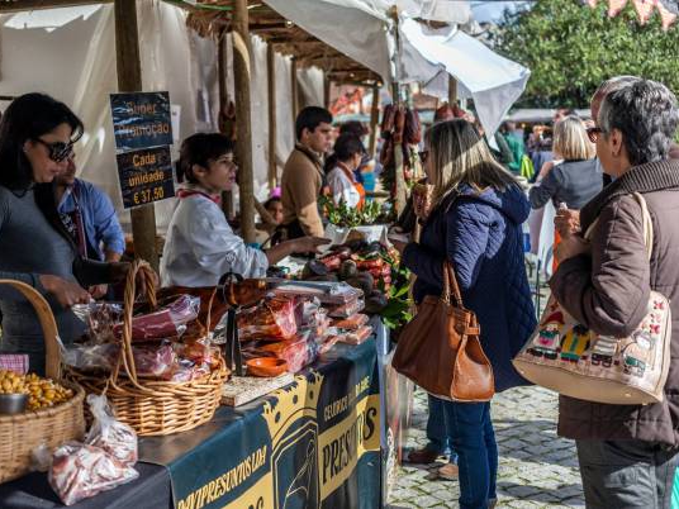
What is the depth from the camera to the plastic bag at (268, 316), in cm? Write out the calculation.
Opposite edges: (238, 321), (297, 321)
Real size across the view ≈ 21.1 cm
Size in pixels = 297 - 238 = 59 px
Focal length ≈ 880 px
Depth = focal length * real size / size in pixels = 880 * 21.1 / 59 = 314.7 cm
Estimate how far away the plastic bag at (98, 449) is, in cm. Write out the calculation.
Opposite edges: (91, 394), (91, 497)
Real size across the view ≈ 24.7 cm
Size in pixels = 497 - 394 = 103 px
Depth = focal length * real size / size in pixels = 880 * 24.7 / 103 = 211.0 cm
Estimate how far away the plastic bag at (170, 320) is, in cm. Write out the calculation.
Opposite edges: (132, 336), (200, 305)
Real size across the view ≈ 21.7 cm
Size in pixels = sqrt((200 - 132)^2 + (336 - 305)^2) = 75 px
Depth = focal length * real size / size in pixels = 880 * 21.7 / 75 = 254.6 cm
